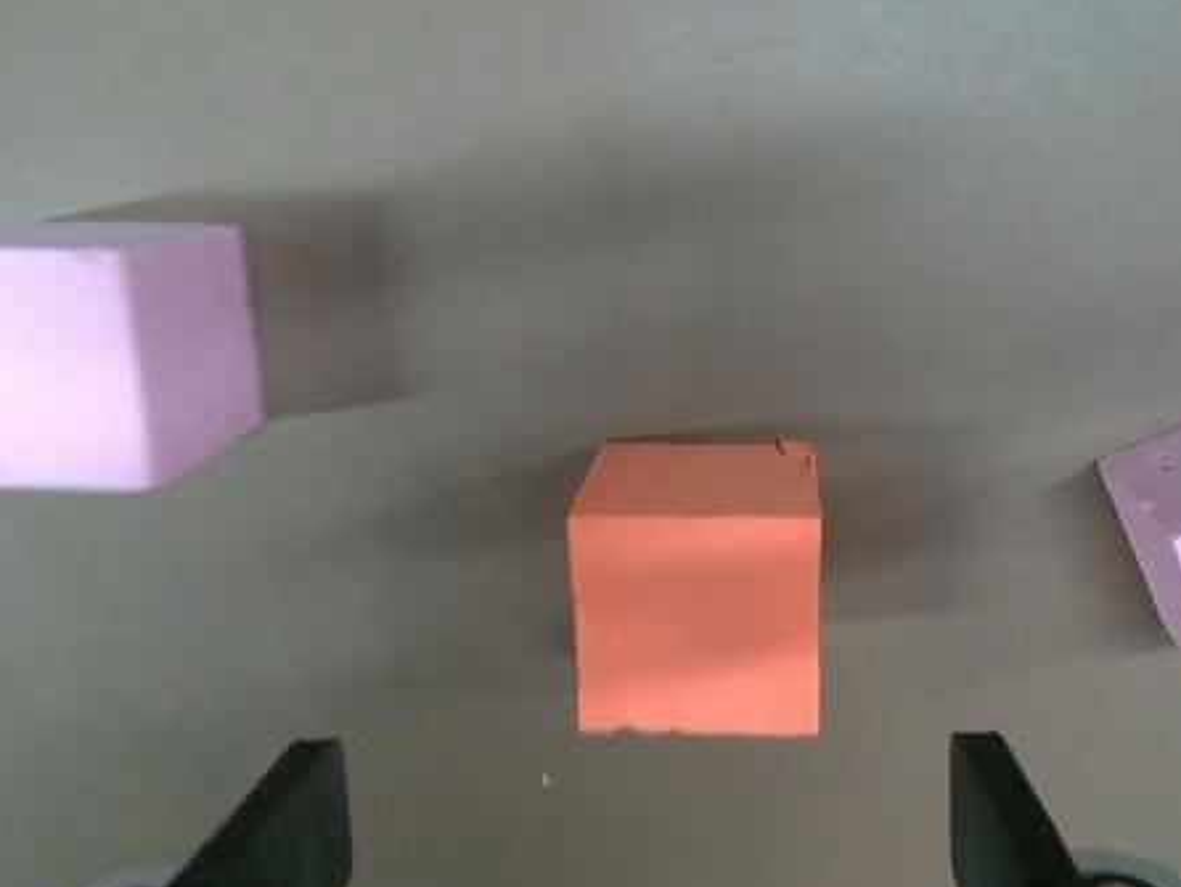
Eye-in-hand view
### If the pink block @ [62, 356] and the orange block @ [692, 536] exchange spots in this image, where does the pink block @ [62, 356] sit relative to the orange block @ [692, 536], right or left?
Right.

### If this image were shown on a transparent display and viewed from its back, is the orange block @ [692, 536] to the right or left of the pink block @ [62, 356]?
Left.

